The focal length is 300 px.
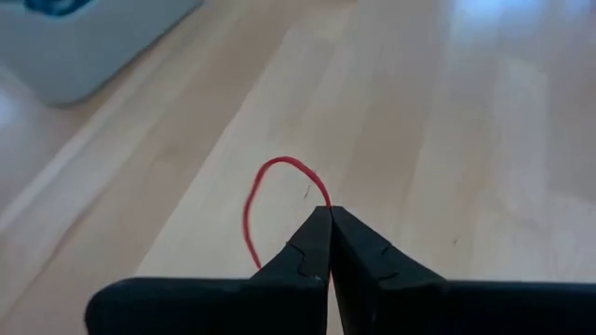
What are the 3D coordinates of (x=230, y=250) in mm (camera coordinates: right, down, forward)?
(-42, 48, 179)

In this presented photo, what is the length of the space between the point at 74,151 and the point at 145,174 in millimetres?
53

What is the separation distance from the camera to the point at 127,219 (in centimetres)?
18.4

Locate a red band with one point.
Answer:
[270, 191]

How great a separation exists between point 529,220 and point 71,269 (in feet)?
0.943

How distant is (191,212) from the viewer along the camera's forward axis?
18.9 cm

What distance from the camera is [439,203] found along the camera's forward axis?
203 mm

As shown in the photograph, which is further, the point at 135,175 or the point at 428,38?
the point at 428,38

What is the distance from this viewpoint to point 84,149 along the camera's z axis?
0.665 ft

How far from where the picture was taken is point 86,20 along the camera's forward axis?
193mm

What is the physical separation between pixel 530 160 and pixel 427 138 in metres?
0.078

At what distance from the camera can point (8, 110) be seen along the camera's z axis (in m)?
0.213

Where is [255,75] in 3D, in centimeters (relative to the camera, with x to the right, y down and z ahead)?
(-3.6, -7.7, 24.3)

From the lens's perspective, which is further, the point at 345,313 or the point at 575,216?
the point at 575,216

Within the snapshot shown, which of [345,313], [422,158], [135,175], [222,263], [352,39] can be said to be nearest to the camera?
[345,313]

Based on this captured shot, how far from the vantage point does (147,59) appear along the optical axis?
0.244 meters

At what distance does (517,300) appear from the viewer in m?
0.035

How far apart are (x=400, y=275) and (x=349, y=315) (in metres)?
0.022
